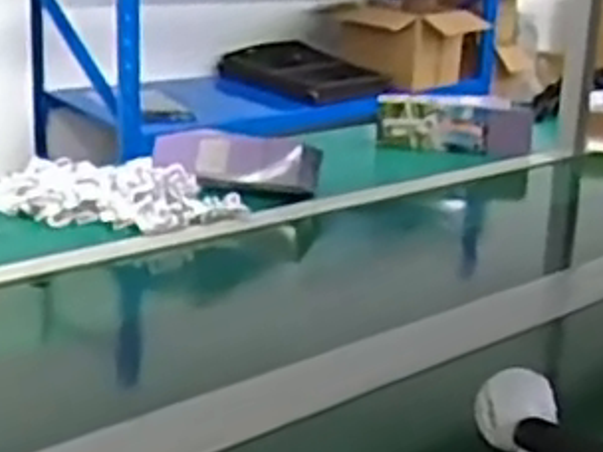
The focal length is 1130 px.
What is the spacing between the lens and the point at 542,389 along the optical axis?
0.855m

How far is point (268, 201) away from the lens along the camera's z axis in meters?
1.609

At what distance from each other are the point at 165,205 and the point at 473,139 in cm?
70.3

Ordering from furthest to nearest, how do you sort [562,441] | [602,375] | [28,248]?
[28,248]
[602,375]
[562,441]

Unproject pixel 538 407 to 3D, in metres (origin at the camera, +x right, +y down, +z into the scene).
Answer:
(0.180, 0.138, 0.849)

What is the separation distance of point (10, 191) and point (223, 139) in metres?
0.307

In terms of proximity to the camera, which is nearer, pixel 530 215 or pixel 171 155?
pixel 171 155

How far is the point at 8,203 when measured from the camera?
1442 millimetres

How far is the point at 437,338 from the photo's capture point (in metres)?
1.660

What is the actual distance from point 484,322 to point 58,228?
613 millimetres

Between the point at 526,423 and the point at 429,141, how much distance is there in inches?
45.11

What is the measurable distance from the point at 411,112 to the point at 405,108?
0.055 ft

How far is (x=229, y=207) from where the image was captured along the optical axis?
1.474 meters

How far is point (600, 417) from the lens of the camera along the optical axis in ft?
4.131

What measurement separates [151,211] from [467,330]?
0.507 metres

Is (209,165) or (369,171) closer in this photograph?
(209,165)

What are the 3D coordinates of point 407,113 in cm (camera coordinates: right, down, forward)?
(18.4, -19.4, 195.2)

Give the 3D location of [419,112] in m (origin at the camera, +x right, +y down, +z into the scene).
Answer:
(0.204, -0.197, 1.941)

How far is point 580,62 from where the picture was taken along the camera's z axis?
1944 millimetres

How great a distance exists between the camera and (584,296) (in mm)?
1777

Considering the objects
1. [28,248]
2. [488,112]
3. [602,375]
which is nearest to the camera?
[602,375]

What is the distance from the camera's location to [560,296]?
1.842 metres

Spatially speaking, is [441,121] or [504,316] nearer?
[504,316]
